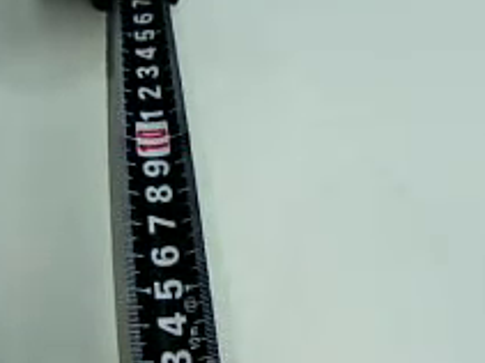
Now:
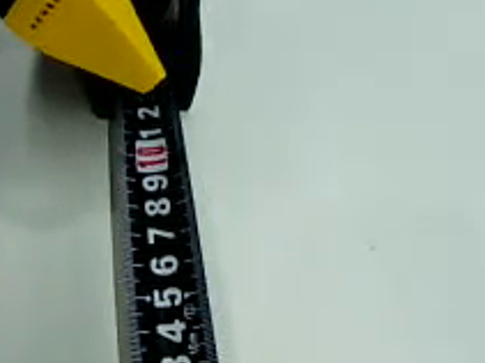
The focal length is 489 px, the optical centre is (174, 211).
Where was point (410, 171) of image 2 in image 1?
[383, 66]
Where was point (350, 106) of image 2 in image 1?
[328, 12]
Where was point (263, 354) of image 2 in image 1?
[246, 206]
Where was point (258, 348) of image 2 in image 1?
[241, 200]
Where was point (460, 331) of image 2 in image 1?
[431, 203]
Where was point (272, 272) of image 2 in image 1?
[254, 138]
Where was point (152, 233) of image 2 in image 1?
[147, 97]
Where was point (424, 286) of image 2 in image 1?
[395, 160]
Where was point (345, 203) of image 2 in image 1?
[322, 87]
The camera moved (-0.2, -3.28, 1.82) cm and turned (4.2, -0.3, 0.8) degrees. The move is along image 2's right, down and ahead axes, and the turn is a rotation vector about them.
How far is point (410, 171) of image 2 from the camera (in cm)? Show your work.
Match in image 1: (383, 66)
Lens distortion: too large to triangulate
Depth: about 16.9 cm
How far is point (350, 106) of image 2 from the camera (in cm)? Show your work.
Match in image 1: (328, 12)
Lens distortion: too large to triangulate
Depth: about 18.4 cm
